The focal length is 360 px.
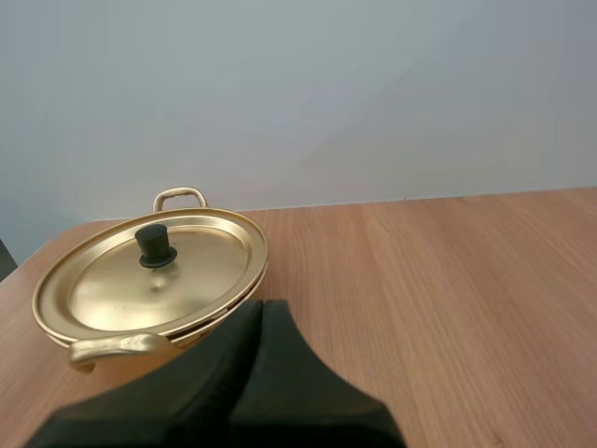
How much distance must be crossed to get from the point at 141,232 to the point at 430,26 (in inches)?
14.36

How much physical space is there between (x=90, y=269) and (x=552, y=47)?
52.1 cm

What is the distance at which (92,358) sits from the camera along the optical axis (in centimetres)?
17.9

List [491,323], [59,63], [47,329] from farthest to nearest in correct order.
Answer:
[59,63], [491,323], [47,329]

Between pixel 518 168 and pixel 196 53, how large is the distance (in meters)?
0.431

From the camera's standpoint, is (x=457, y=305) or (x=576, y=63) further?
(x=576, y=63)

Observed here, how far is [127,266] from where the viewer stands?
27.3 cm

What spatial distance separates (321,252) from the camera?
0.403 metres

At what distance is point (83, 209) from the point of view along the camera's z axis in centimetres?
51.0

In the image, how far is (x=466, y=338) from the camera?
0.283 m

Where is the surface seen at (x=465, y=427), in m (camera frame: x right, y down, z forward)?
(0.099, 0.127, 0.222)

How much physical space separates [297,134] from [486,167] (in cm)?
25.6

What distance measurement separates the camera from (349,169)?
481 mm

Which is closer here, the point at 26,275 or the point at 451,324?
the point at 451,324

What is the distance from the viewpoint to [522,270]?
0.348m

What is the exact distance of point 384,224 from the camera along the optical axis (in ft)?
1.456

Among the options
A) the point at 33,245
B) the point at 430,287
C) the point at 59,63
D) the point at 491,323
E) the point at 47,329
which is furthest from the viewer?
the point at 33,245

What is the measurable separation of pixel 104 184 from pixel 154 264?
11.47 inches

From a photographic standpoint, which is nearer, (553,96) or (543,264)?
(543,264)

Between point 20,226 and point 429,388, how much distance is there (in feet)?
1.902

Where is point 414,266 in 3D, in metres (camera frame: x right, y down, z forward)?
(0.111, 0.044, 0.367)

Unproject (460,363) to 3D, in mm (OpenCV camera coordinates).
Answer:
(113, 103, 263)

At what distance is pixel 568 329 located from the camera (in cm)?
28.2
